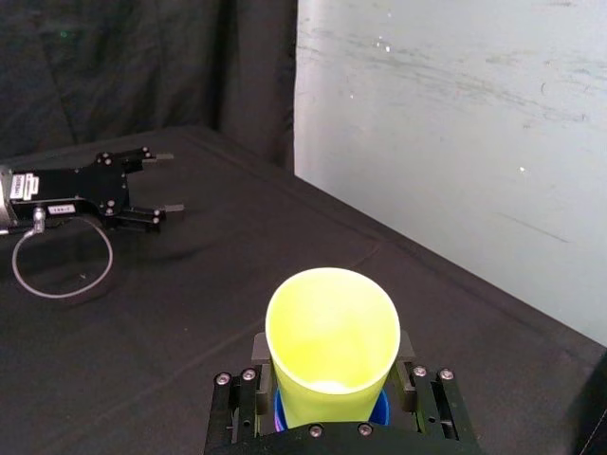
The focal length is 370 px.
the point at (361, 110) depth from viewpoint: 83.2 cm
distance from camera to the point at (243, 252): 46.5 cm
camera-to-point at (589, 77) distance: 50.3 cm
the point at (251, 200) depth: 57.2 cm
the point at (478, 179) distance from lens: 67.2 cm
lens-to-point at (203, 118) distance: 85.5 cm
